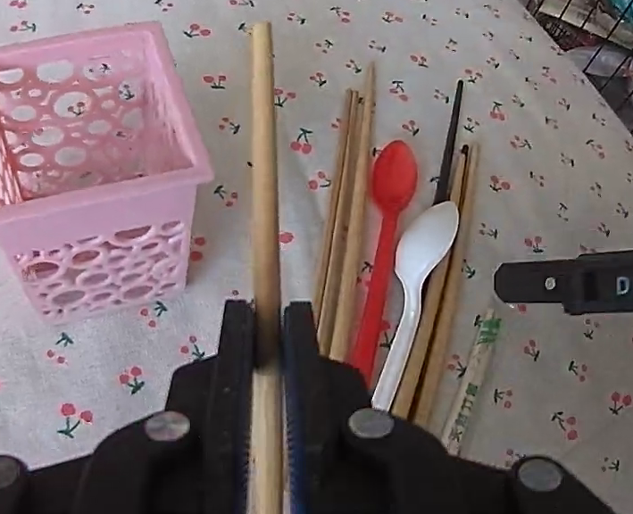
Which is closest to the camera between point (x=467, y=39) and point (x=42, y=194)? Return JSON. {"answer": "point (x=42, y=194)"}
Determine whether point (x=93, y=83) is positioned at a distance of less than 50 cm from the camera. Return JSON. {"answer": true}
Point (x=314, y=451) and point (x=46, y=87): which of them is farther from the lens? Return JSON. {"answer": "point (x=46, y=87)"}
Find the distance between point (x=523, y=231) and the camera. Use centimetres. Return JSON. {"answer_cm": 31.7}
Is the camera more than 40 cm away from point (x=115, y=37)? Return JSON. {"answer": false}
